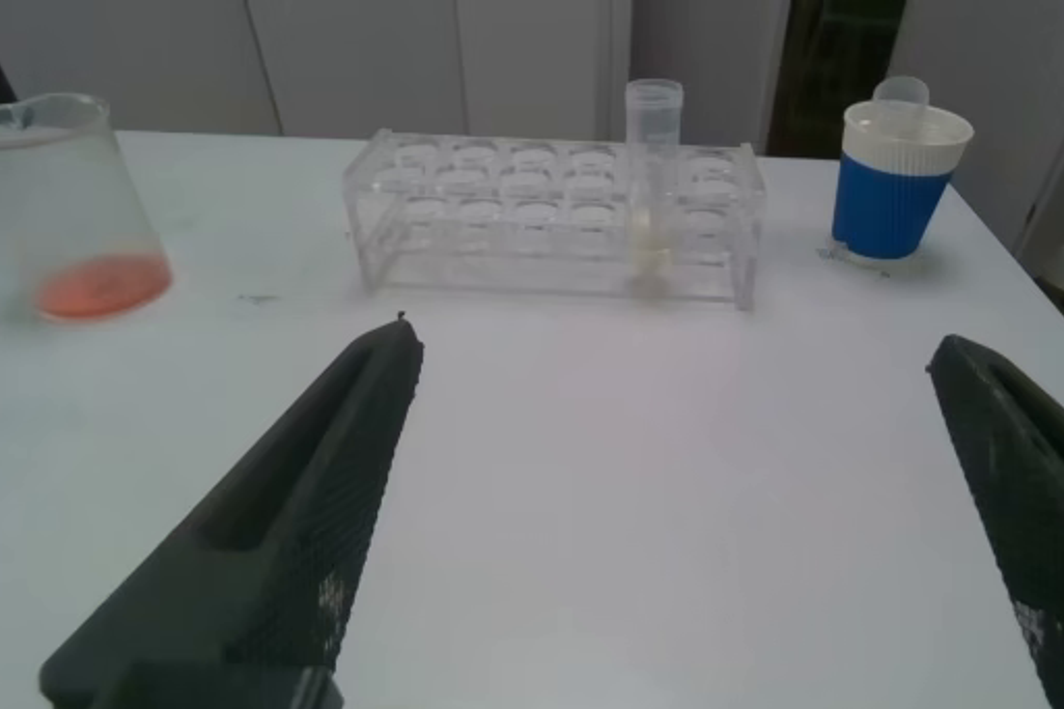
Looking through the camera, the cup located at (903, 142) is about 398 mm away.
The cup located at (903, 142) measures 68 mm across.
